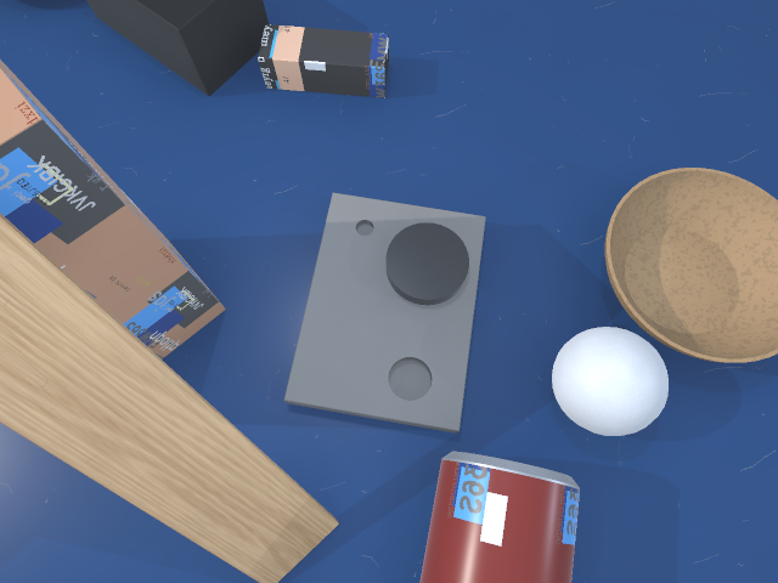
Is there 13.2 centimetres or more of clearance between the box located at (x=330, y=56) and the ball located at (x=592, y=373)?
yep
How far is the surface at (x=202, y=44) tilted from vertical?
0°
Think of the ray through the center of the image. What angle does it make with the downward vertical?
19°
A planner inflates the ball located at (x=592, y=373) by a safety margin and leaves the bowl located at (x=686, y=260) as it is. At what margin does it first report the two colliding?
0.7 centimetres
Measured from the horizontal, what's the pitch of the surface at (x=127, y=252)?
90°
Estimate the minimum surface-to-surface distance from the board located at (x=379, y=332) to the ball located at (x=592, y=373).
4.5 centimetres
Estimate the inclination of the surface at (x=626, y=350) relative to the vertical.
68°
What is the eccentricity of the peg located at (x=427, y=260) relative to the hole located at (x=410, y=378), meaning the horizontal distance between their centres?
6.7 centimetres
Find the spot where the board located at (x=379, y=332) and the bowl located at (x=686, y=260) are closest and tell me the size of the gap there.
6.9 centimetres
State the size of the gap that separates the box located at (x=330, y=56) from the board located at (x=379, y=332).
8.6 centimetres
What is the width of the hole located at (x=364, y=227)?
1.1 centimetres
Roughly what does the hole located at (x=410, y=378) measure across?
2.4 centimetres
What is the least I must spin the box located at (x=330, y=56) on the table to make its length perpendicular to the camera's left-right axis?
86°
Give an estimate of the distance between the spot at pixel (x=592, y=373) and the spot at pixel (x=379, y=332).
11.4 centimetres
